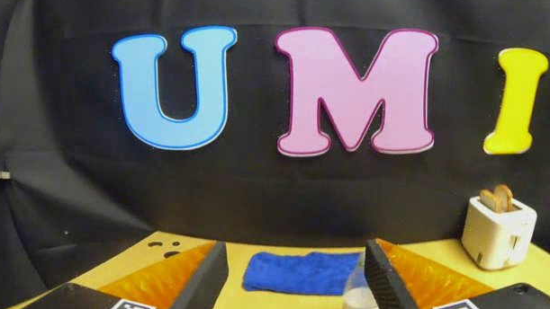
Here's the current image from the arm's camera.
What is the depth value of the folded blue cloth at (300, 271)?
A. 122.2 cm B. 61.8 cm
B
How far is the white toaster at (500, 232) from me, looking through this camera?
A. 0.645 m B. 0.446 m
B
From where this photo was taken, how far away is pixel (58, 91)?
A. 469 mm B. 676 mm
B
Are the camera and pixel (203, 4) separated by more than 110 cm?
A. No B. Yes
A
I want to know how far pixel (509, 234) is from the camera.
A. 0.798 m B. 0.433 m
B
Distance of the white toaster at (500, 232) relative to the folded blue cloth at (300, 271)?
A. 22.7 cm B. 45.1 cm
B
